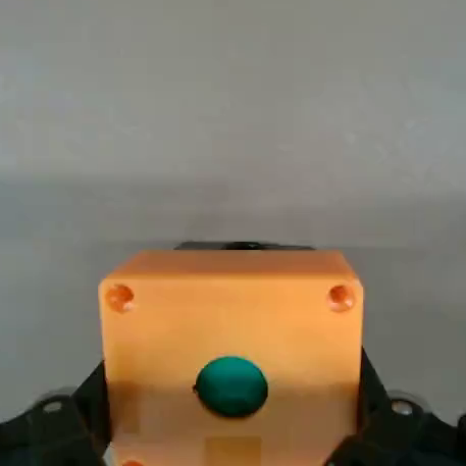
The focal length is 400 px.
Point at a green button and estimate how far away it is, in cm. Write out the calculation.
Position in the image: (230, 386)
Edge pixels: (193, 386), (267, 386)
Apparent size = 267 - 193 = 74 px
True size: about 2.2 cm
Depth = focal length * true size / apparent size = 400 * 2.2 / 74 = 11.9 cm
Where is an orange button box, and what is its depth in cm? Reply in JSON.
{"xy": [230, 348], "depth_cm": 11.6}
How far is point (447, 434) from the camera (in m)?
0.096
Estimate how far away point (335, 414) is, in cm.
11.9
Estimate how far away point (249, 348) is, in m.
0.116
